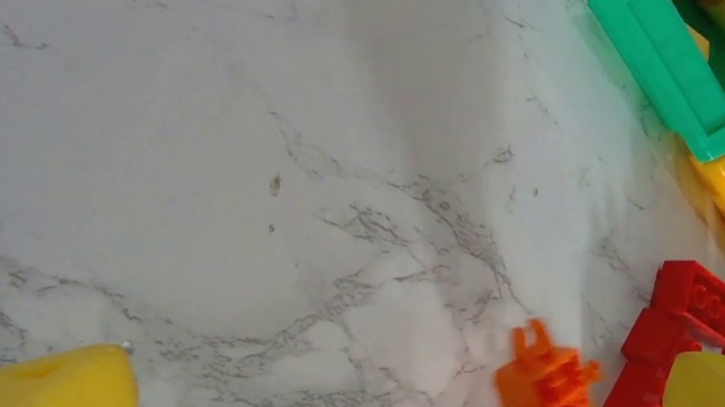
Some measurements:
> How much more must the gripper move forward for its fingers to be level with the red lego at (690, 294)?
roughly 16.8 cm
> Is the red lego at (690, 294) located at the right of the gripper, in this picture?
yep
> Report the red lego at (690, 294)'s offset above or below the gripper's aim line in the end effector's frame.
11.4 cm down
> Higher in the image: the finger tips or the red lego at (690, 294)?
the red lego at (690, 294)
